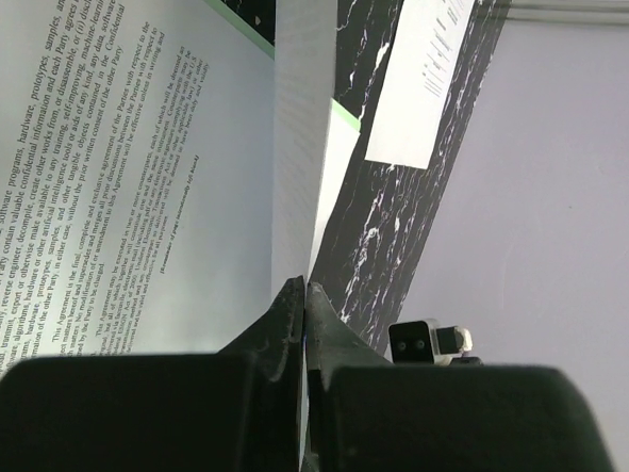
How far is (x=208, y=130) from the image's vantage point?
228 millimetres

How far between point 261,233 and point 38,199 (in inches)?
6.08

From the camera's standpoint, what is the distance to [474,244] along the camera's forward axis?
72.3 cm

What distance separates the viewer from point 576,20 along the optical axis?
2.329 feet

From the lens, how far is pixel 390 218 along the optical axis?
52.4 centimetres

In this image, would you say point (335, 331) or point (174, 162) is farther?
point (174, 162)

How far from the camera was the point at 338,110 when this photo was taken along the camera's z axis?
0.338 metres

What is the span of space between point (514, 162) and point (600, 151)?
0.416ft

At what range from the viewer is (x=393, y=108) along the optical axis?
43.0 cm

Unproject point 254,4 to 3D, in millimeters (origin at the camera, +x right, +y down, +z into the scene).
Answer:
(-33, -130, 232)

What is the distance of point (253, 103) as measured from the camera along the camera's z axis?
252mm

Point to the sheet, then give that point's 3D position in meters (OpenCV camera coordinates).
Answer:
[130, 161], at (-0.086, -0.035, 0.193)

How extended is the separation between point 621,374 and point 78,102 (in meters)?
0.756

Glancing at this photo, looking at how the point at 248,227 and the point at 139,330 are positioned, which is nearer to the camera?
the point at 139,330

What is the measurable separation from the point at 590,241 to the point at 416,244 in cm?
27.4

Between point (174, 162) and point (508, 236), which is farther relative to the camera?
point (508, 236)

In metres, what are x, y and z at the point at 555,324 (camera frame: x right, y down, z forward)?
(0.384, 0.141, 0.657)

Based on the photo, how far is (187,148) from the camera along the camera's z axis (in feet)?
0.719
